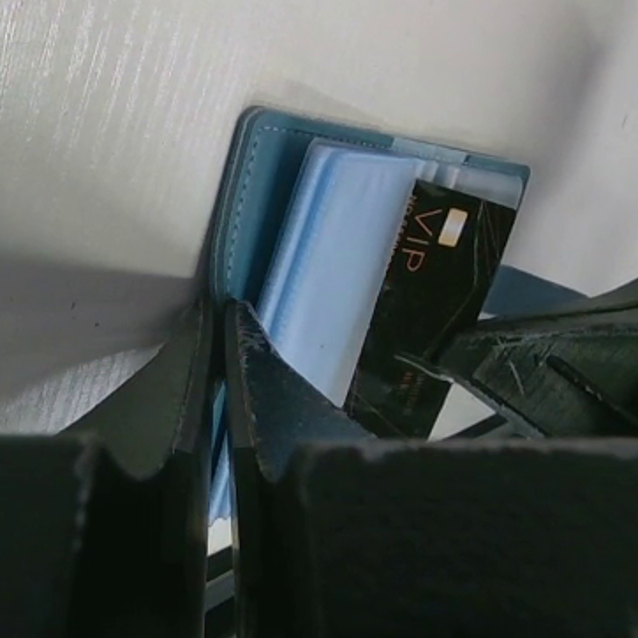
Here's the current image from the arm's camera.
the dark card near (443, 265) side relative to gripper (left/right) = Right.
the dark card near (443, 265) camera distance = 19.8 centimeters.
